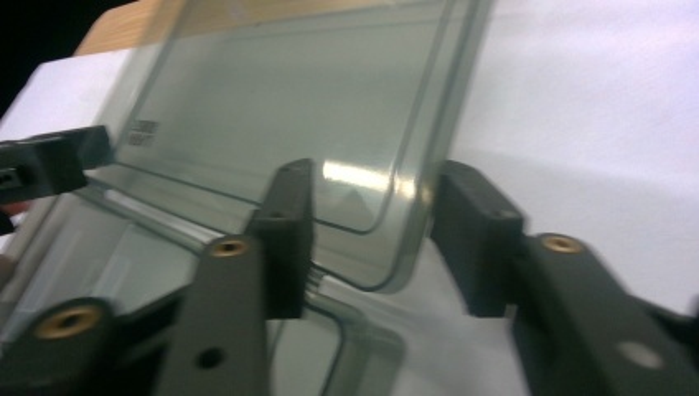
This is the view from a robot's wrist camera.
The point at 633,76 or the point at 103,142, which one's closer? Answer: Going with the point at 633,76.
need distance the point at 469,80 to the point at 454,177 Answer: Close to 61 millimeters.
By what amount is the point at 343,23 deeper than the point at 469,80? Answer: My estimate is 53 millimeters.
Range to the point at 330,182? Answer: That's 141 millimeters.
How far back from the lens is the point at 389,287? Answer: Roughly 108 millimeters.
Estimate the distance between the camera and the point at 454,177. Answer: I'd estimate 89 millimeters.
